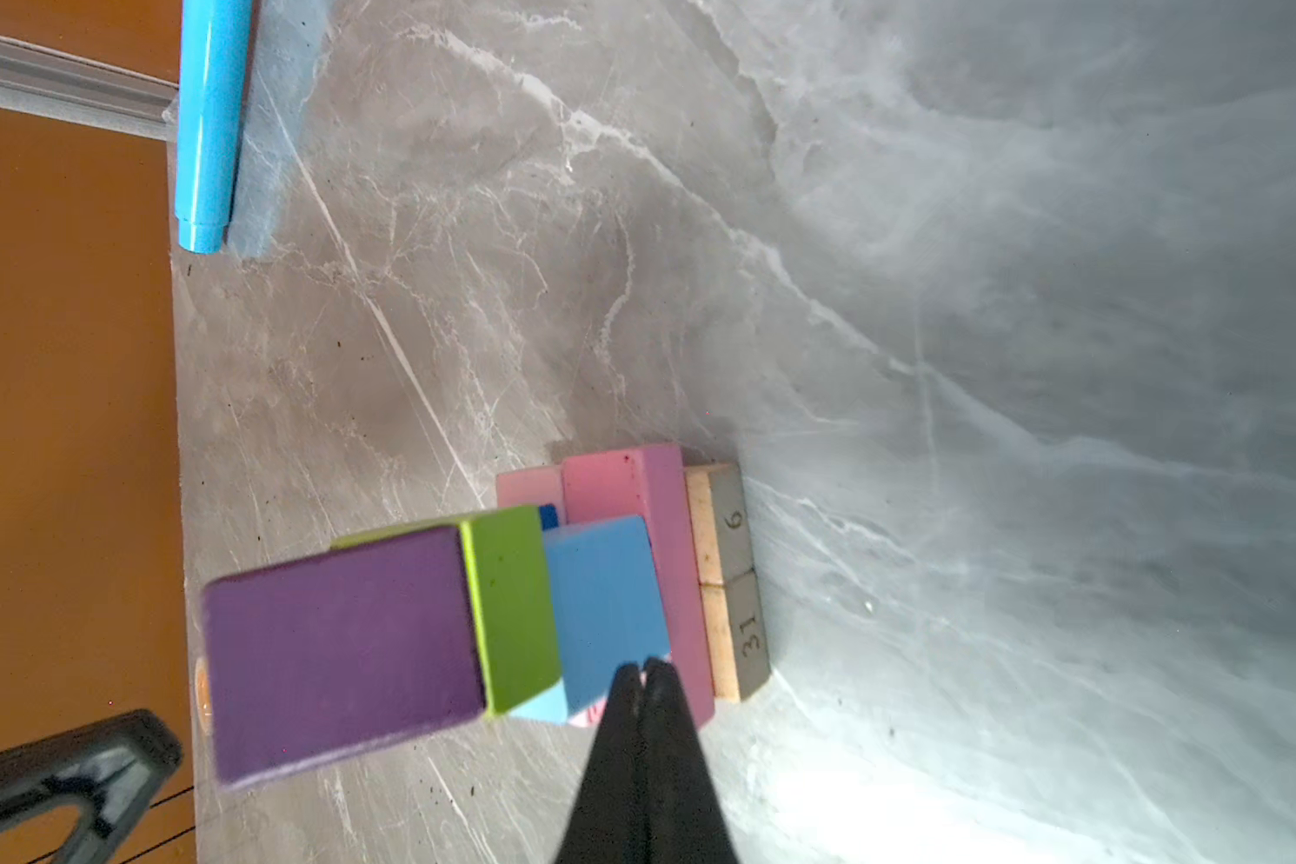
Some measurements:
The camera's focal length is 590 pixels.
1. Suppose the purple block seen at (342, 654) is dragged straight away from the light-blue cube seen at (603, 579). Which way does it move in the camera's view, right or left?
left
2. One statement says the purple block seen at (342, 654) is right of the image centre; another says it is left. Which should be rejected, the first or the second?
the first
